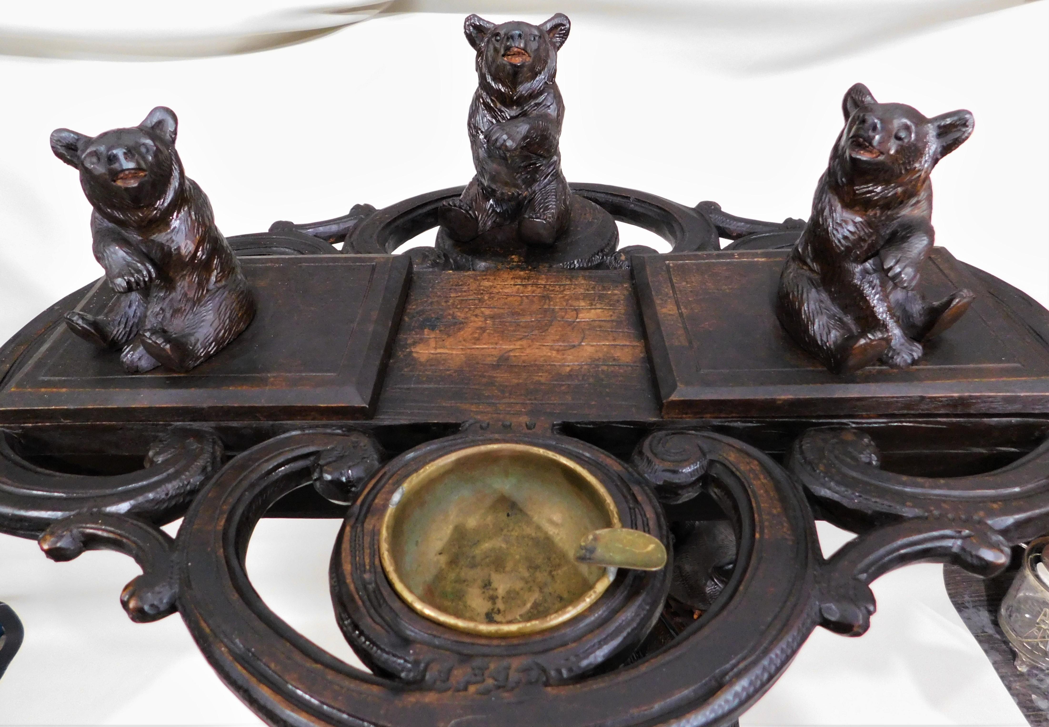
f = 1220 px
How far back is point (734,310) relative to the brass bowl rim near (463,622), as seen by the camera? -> Seen from the camera, point (734,310) lies further off than the brass bowl rim near (463,622) by about 15.2 centimeters.
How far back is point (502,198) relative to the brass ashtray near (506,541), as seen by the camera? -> Seen from the camera, point (502,198) lies further off than the brass ashtray near (506,541) by about 18.8 centimeters.
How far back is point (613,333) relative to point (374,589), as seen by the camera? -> Seen from the camera, point (613,333) lies further off than point (374,589) by about 13.9 centimeters.
